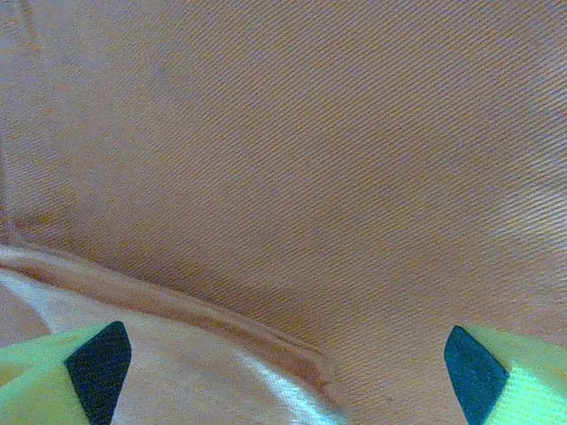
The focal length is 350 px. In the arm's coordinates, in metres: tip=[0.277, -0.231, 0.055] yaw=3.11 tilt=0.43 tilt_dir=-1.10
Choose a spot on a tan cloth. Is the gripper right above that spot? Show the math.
Tan cloth: pixel (339, 172)
Where the gripper would land: (308, 281)
Offset right in the picture ≈ 0.011 m
Offset up in the picture ≈ 0.040 m
Picture right, in the arm's axes = (cos(yaw), sin(yaw)) = (cos(3.11), sin(3.11)) = (-1.000, 0.032)
Picture up, in the arm's axes = (-sin(yaw), cos(yaw)) = (-0.032, -1.000)
Move = offset right × picture right + offset up × picture up = 0.011 × (-1.000, 0.032) + 0.040 × (-0.032, -1.000) = (-0.012, -0.040) m
New position = tip + move = (0.277, -0.231) + (-0.012, -0.040) = (0.265, -0.271) m
Length of the move = √((-0.012)² + (-0.040)²) = 0.042 m
Lined up (within 0.02 m)? 0.042 ≥ 0.02, so no
